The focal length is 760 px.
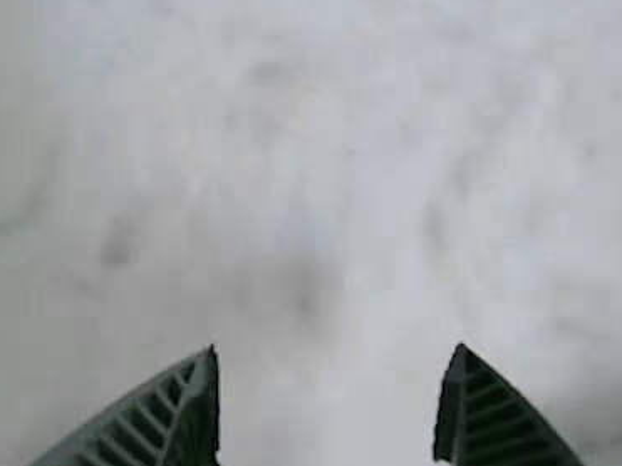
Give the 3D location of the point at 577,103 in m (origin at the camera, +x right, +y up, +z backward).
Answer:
(0.050, 0.024, -0.148)

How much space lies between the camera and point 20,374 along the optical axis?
14.9cm

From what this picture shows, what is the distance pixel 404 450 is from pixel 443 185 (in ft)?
0.167

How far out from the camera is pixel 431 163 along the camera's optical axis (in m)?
0.149

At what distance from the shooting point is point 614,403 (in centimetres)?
14.7

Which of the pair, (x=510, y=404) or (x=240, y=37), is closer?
(x=510, y=404)

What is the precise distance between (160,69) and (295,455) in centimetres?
8.0

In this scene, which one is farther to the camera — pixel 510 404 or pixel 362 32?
pixel 362 32

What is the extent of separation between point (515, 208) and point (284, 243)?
0.044 meters

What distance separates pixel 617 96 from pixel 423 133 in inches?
1.42

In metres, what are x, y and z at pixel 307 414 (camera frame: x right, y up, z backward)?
(-0.001, -0.035, -0.148)

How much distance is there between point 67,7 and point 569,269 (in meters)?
0.111

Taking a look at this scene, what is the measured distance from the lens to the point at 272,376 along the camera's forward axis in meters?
0.148

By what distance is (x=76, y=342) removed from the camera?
0.490 ft

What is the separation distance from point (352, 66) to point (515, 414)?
2.87 inches

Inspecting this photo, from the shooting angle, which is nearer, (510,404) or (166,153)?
(510,404)

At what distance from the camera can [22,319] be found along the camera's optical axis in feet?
0.491

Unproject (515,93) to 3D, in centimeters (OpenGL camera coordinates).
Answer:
(3.9, 2.7, -14.9)

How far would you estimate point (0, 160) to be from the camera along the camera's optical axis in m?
0.151

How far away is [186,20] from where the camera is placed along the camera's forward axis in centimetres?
15.1

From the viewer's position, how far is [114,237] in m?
0.150
